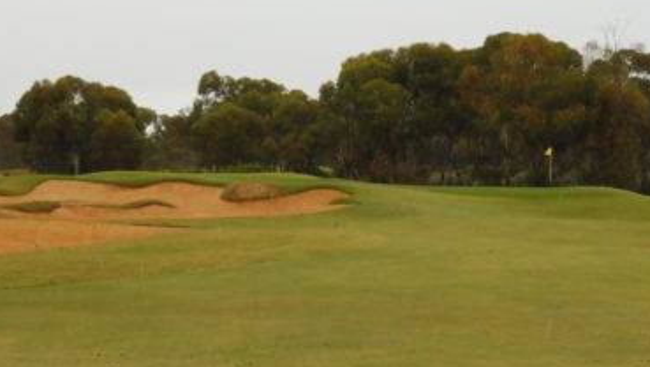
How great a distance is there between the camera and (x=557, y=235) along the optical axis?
31079mm

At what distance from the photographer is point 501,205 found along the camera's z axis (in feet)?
152

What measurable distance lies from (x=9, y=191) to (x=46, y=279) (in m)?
33.1

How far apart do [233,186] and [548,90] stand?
109ft

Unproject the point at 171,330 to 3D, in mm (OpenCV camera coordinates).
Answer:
(-2384, 2286, 14320)

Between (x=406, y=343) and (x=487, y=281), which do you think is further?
(x=487, y=281)

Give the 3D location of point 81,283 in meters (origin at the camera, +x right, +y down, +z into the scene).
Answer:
(-5.25, 2.14, 19.85)

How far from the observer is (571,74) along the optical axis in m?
70.1

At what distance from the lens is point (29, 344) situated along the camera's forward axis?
43.3 ft

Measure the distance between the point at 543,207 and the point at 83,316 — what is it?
33239 millimetres

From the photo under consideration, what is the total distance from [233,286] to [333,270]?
297cm

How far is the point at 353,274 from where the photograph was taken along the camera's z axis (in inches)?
808

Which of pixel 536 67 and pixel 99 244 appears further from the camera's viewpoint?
pixel 536 67

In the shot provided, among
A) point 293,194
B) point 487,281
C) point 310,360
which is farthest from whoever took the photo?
point 293,194

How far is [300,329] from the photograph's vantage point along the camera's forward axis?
14.4 meters

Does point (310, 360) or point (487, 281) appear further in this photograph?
point (487, 281)

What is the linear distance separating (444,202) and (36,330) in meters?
33.0

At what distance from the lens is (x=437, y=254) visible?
2410 centimetres

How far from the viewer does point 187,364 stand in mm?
11627

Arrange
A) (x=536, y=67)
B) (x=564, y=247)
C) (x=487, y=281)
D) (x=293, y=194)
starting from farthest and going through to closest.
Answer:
(x=536, y=67), (x=293, y=194), (x=564, y=247), (x=487, y=281)

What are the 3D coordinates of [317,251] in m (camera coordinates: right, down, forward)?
(-0.19, 1.85, 25.10)

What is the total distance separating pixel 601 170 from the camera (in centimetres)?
7323

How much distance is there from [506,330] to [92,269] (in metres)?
11.0
